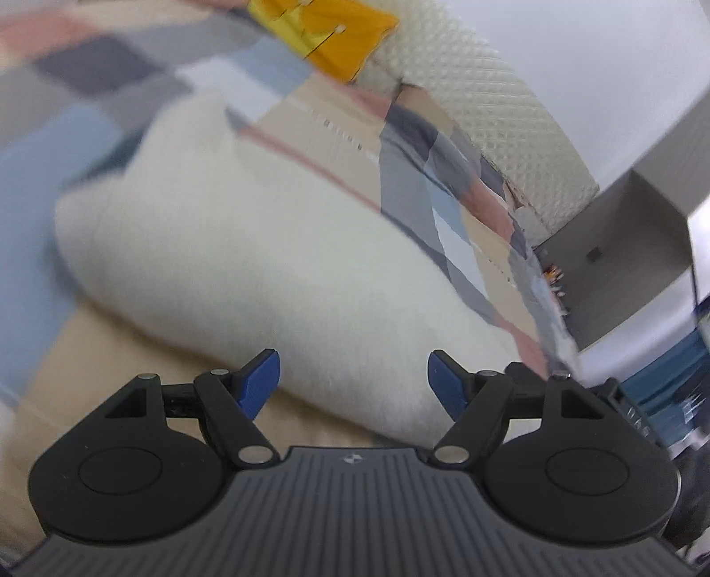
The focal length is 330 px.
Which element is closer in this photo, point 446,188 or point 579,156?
point 446,188

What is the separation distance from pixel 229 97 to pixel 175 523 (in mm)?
551

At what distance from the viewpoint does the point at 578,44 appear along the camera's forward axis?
909 millimetres

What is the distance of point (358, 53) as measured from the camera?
0.91 metres

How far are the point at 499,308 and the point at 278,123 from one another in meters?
0.59

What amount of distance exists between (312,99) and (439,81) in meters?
0.63

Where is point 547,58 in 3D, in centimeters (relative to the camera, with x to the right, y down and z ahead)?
(79.8, -91.1, 98.8)

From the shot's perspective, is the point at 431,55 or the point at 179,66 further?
the point at 431,55

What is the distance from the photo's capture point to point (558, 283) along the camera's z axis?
62.43 inches

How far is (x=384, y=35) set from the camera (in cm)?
91.4

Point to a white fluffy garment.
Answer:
[249,248]

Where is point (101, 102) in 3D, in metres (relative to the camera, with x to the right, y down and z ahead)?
(-0.284, -0.197, 0.252)

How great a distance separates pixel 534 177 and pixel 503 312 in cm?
85.7

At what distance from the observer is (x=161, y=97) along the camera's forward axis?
33.0 cm

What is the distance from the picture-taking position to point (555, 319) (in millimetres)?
952

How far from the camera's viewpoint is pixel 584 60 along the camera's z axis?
0.95 m

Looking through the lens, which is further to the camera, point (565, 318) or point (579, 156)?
point (565, 318)

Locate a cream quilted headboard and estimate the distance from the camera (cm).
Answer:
(479, 102), 108.9 cm

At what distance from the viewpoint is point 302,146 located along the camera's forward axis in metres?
0.50

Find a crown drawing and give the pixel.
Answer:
(328,31)
